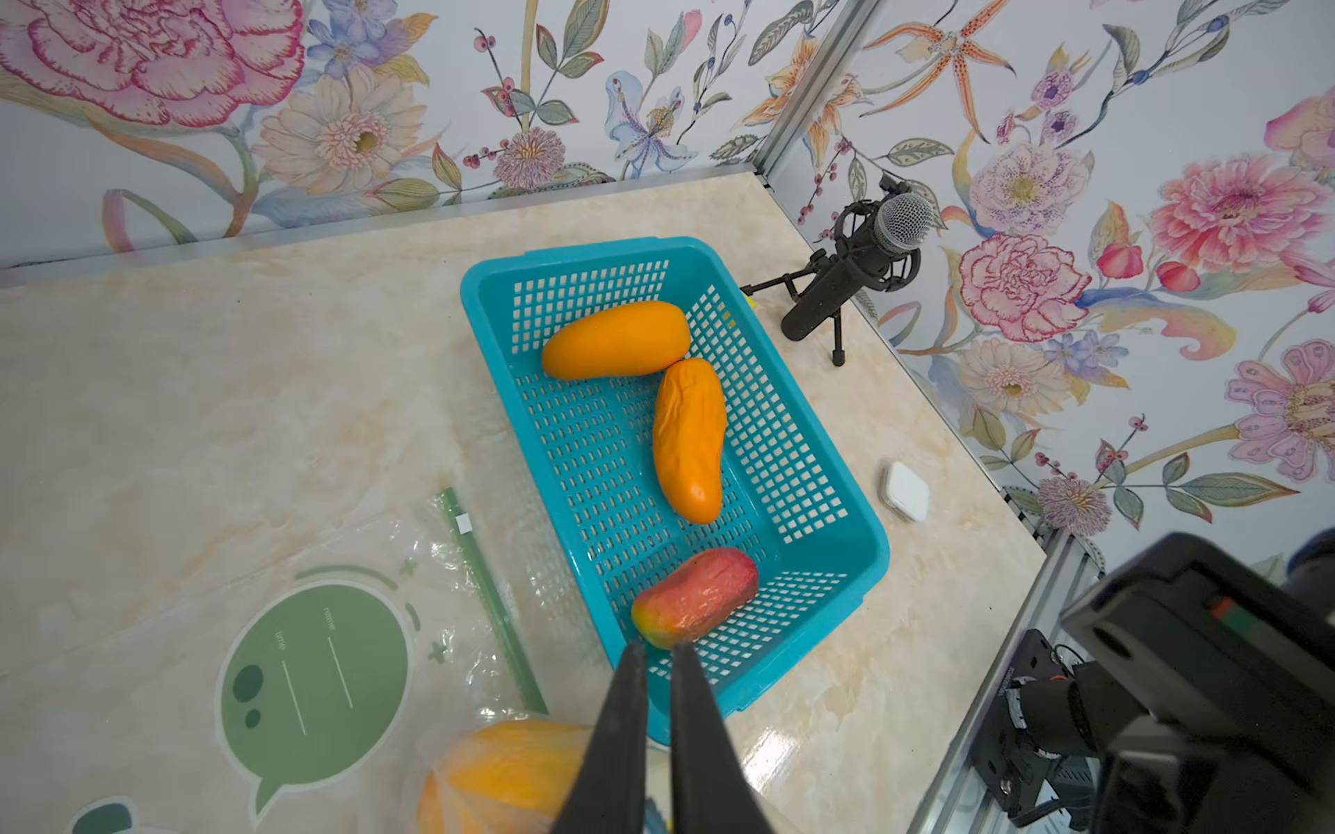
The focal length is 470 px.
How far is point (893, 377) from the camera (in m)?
0.70
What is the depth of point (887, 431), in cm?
63.6
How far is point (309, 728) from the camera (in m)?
0.29
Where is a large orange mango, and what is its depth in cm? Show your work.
Position in the image: (628, 340)
Edge pixels: (541, 355), (689, 330)
Apparent size = sqrt((689 - 541)^2 + (355 - 330)^2) = 150 px
Real size ≈ 14.4 cm
Distance = focal length * real size / apparent size = 470 * 14.4 / 150 = 45.1 cm
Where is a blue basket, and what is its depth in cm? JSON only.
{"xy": [799, 516], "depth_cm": 45.6}
